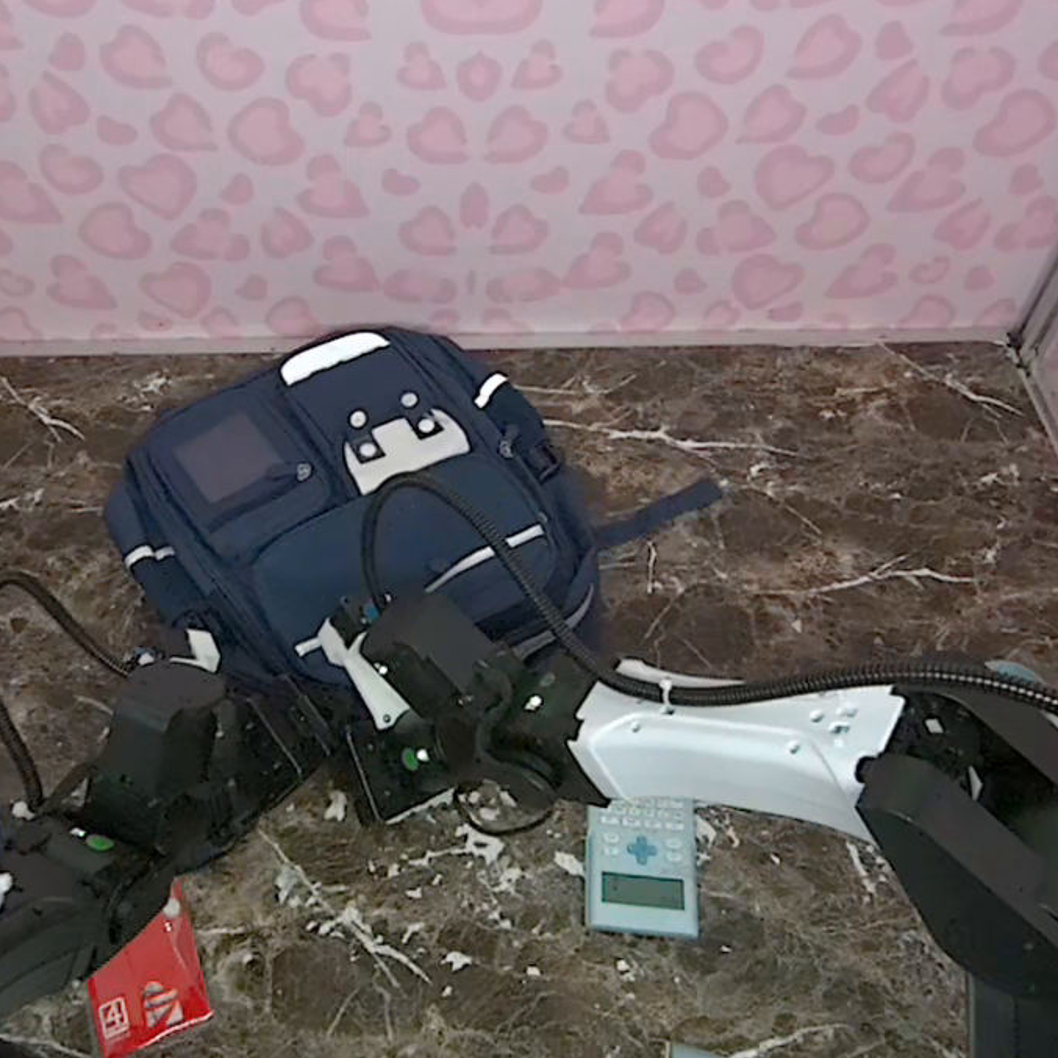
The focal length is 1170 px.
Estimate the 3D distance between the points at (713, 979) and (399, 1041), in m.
0.23
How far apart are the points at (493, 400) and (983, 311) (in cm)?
55.7
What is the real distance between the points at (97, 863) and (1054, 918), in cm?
46.2
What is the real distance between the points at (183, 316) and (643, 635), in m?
0.59
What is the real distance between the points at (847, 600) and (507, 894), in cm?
40.1
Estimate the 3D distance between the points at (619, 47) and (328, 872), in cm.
72.3
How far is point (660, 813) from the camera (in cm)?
88.9
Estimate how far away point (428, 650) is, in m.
0.70
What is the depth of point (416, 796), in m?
0.80
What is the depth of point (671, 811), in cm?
88.9
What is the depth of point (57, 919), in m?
0.59
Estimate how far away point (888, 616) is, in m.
1.02
